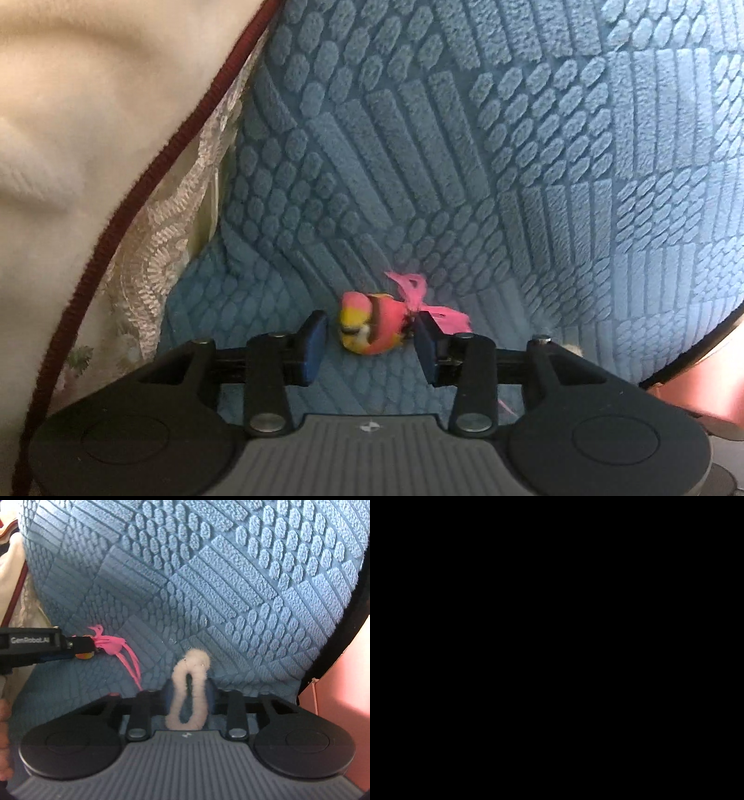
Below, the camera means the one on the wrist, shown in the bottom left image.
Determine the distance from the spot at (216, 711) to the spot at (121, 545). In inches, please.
Straight line: 5.5 inches.

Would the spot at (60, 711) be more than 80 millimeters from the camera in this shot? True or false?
true

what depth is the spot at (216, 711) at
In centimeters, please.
It's roughly 8.6 centimeters from the lens.

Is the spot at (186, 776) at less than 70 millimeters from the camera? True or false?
true

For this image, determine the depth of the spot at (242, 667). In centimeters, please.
16.5 centimeters.

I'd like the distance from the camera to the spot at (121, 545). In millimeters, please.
Its depth is about 119 millimeters.

